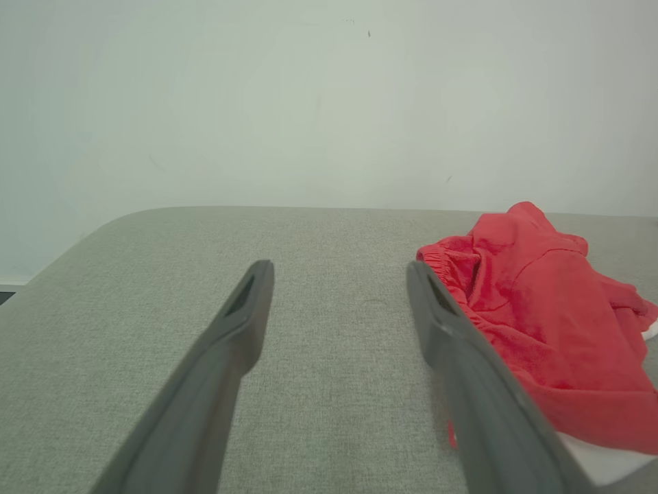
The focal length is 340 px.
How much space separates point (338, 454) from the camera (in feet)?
0.632

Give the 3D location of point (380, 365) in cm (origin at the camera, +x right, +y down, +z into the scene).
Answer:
(3.8, 8.8, 24.3)

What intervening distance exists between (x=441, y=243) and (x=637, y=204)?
28.17 inches

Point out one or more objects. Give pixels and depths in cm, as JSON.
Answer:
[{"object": "garment", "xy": [547, 322], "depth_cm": 21.6}]

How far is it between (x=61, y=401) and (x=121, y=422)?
0.051m

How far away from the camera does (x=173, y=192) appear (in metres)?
0.680

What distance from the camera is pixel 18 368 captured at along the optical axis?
0.238 m

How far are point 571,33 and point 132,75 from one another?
2.549 ft

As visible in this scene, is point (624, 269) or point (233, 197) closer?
point (624, 269)

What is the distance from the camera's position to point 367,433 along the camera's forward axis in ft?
0.665

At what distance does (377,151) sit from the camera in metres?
0.656

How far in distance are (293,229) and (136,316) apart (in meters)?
0.203

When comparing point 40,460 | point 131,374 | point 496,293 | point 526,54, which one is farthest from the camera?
point 526,54

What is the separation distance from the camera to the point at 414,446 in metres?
0.196

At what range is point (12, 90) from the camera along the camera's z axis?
0.595 metres

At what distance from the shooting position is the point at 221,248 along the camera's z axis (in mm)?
383

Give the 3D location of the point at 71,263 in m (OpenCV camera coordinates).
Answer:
(-0.295, 0.018, 0.372)

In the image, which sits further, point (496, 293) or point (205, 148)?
point (205, 148)
